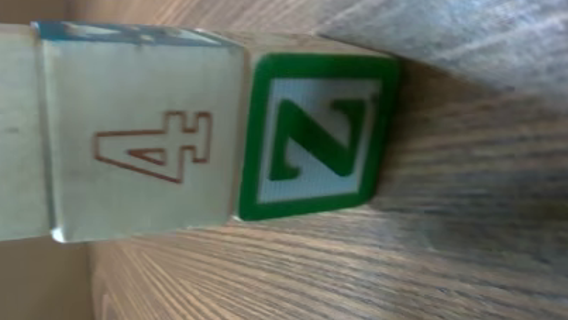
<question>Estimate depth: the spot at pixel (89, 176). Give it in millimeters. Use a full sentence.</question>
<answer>The camera sees the spot at pixel (89, 176) at a depth of 64 millimeters.</answer>
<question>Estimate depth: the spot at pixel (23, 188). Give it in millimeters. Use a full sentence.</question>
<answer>The camera sees the spot at pixel (23, 188) at a depth of 60 millimeters.</answer>
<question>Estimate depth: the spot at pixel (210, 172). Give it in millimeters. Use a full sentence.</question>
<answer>The camera sees the spot at pixel (210, 172) at a depth of 74 millimeters.</answer>
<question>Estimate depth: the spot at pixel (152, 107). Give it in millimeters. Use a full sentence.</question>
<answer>The camera sees the spot at pixel (152, 107) at a depth of 65 millimeters.</answer>
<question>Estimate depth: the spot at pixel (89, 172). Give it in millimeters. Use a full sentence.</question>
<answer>The camera sees the spot at pixel (89, 172) at a depth of 64 millimeters.</answer>
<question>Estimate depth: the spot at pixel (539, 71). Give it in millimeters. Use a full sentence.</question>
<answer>The camera sees the spot at pixel (539, 71) at a depth of 65 millimeters.</answer>
